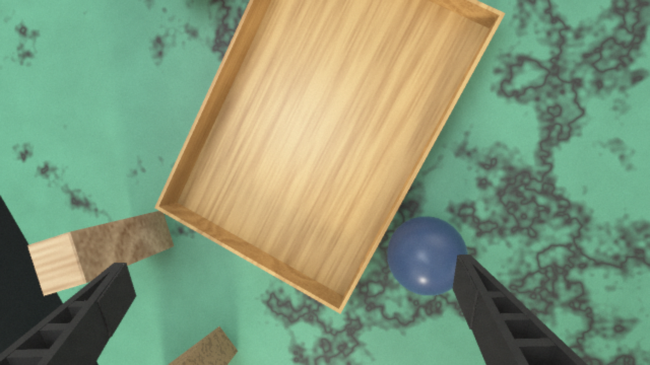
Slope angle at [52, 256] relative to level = 0 degrees
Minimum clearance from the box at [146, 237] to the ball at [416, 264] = 5 inches
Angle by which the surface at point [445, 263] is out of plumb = 69 degrees
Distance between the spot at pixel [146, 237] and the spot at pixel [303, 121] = 5 inches
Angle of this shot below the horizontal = 80 degrees
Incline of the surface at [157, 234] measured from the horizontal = 90 degrees
